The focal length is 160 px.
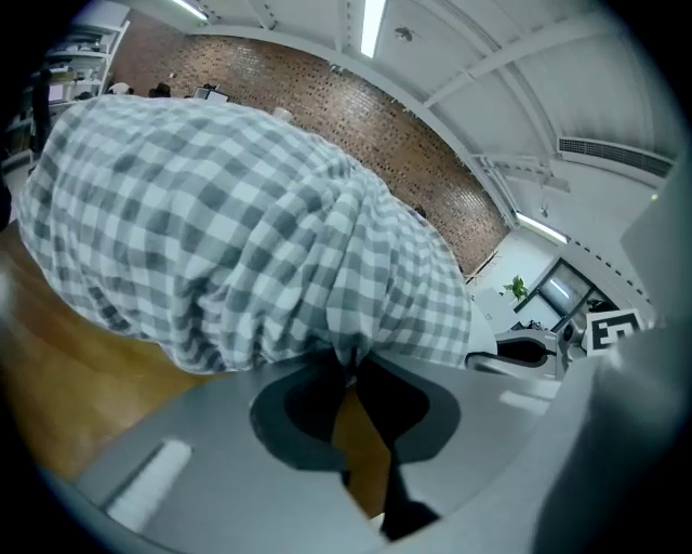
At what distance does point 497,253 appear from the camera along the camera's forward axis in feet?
11.12

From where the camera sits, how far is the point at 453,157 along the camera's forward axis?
2483 millimetres

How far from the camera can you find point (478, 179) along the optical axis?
8.580ft

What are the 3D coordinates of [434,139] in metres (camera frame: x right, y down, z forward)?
(1.526, -2.369, 2.307)

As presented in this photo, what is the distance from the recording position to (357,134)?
2.25m

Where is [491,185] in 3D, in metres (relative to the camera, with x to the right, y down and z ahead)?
(3.081, -1.833, 2.668)

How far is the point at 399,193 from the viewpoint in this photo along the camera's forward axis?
2837 millimetres

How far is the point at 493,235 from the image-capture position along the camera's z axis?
345.4 cm

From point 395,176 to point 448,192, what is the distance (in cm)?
119.6

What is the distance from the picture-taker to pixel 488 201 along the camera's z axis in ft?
9.78

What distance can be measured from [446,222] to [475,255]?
1504mm

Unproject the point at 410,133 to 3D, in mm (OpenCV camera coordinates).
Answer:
(1048, -2360, 2263)

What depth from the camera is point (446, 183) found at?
2.77m

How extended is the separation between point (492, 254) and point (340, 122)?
4687mm

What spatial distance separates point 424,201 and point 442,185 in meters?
0.51

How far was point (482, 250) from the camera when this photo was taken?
3.67m
